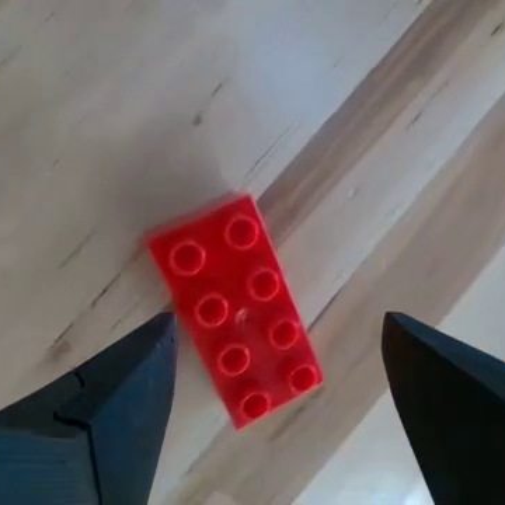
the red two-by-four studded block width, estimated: 1.2 in.
